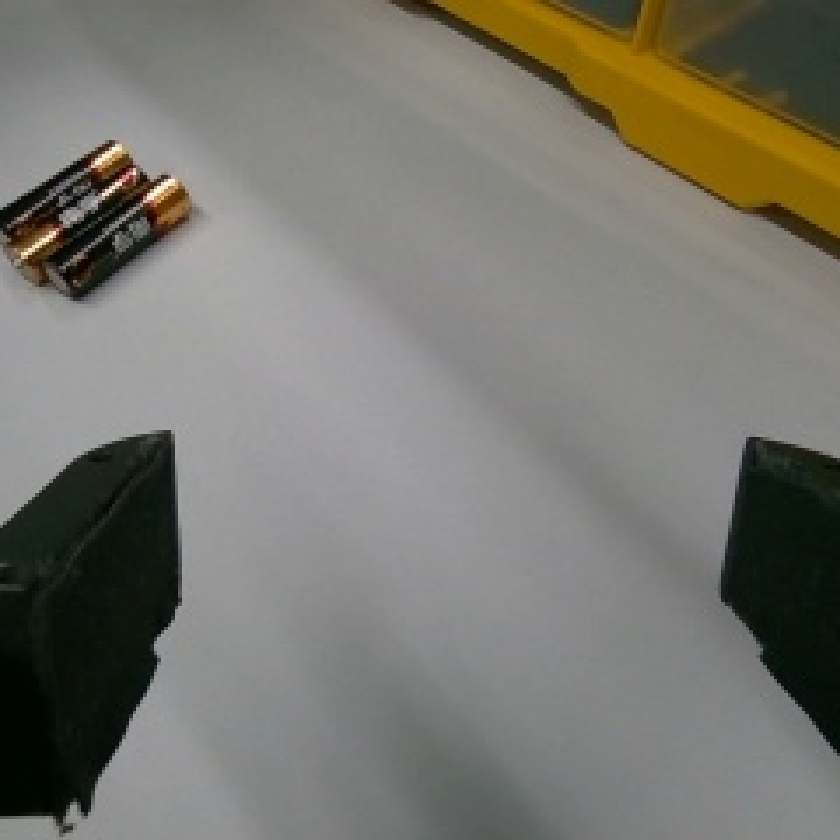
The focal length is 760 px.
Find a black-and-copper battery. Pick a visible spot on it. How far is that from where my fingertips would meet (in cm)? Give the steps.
Where the fingertips would meet: at (437, 464), depth ≈ 11.2 cm
Black-and-copper battery: at (134, 225), depth ≈ 23.4 cm
Forward = object depth − fingertip depth = 23.4 − 11.2 = 12.2 cm
Right of the fingertips ≈ -8.3 cm
Down from the fingertips ≈ -6.6 cm
Total distance = √(forward² + right² + down²) = √(12.2² + (-8.3)² + (-6.6)²) = 16.2 cm
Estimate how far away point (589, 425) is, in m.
0.194
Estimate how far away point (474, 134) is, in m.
0.269
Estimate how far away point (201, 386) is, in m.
0.208
